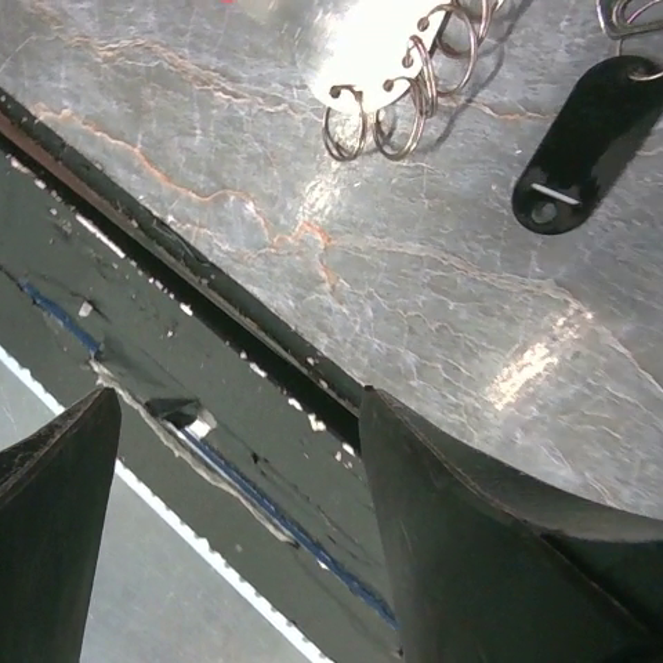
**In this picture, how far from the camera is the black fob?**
0.157 m

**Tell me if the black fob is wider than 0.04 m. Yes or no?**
no

